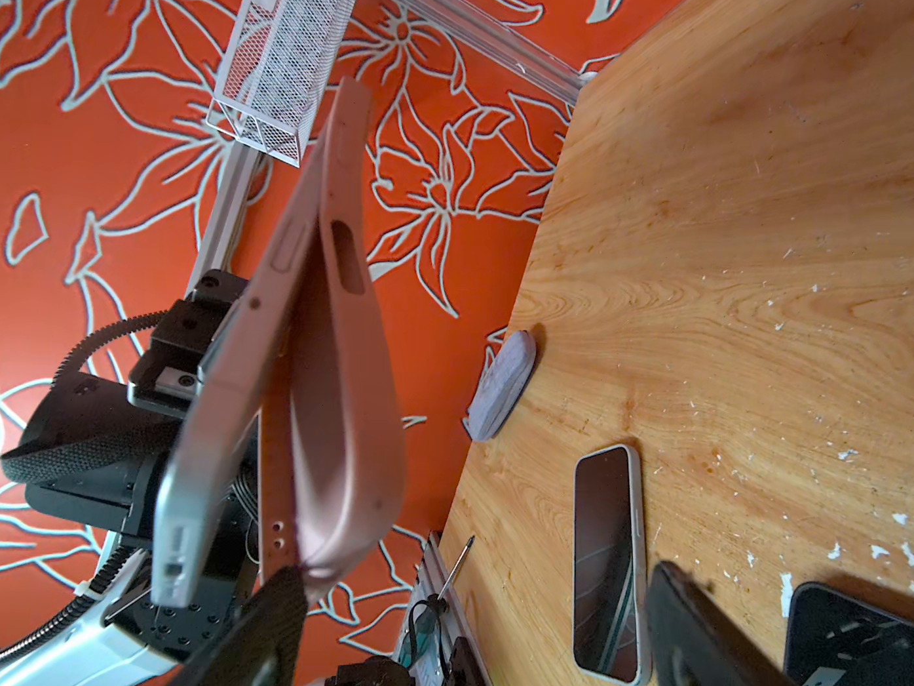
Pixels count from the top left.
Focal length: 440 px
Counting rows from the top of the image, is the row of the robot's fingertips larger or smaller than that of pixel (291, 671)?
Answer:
The row number is smaller for the robot's fingertips.
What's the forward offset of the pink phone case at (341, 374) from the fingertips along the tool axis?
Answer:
The along-axis distance from the fingertips to the pink phone case at (341, 374) works out to 0.9cm.
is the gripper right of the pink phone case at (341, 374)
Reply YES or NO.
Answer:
YES
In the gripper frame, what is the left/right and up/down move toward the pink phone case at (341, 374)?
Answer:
Aligning the claw with the pink phone case at (341, 374) in the gripper's own frame takes 2.4cm left and 4.4cm up.
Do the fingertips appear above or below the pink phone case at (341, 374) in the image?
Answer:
The fingertips appear below the pink phone case at (341, 374) in the image.
